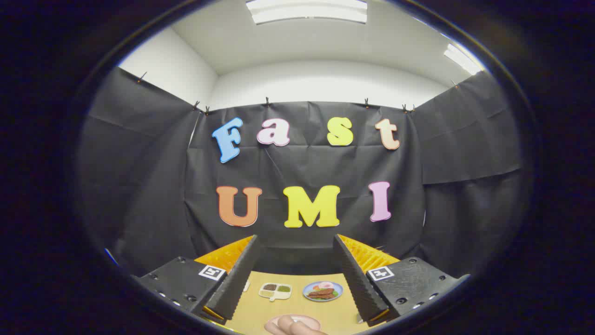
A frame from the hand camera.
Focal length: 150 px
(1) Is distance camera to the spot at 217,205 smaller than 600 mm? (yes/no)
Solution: No.
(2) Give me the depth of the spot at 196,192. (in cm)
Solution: 83.6 cm or so.
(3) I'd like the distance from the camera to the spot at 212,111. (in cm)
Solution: Roughly 101.8 cm from the viewpoint.
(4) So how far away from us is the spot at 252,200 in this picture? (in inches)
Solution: Depth: 35.3 in.
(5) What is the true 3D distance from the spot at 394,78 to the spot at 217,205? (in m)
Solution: That's roughly 2.833 m.
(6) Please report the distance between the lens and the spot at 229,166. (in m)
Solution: 0.948 m.
